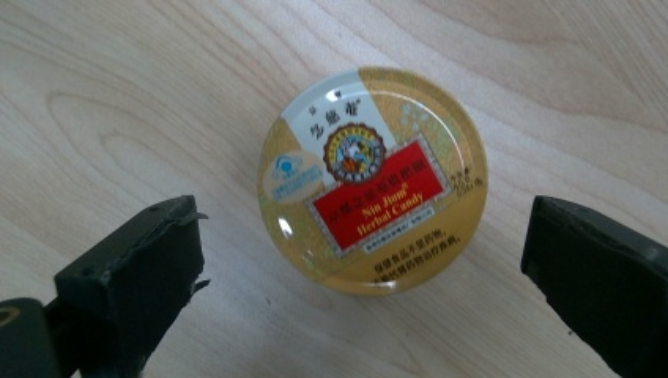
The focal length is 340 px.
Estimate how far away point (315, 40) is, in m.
0.116
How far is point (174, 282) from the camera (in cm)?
7.3
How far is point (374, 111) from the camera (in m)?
0.098
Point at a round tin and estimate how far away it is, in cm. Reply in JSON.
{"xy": [372, 177], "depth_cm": 10.2}
